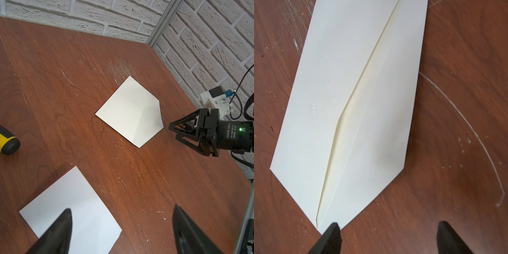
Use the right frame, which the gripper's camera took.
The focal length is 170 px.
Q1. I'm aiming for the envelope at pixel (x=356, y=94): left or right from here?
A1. left

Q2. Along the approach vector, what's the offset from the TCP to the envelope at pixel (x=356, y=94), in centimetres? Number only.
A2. 9.0

